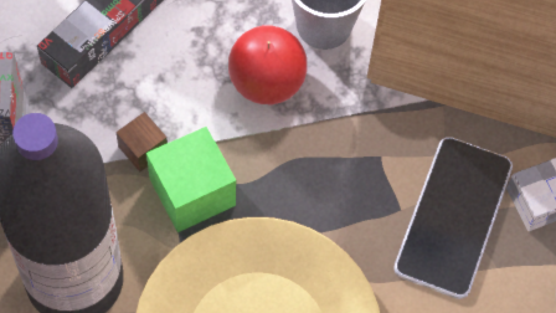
the surface at (x=246, y=247) depth from viewpoint	1.34 m
the surface at (x=117, y=265) z-depth	1.28 m
the surface at (x=53, y=29) distance from viewpoint	1.40 m
depth reading for the surface at (x=469, y=241)	1.36 m
the surface at (x=125, y=211) z distance from camera	1.37 m
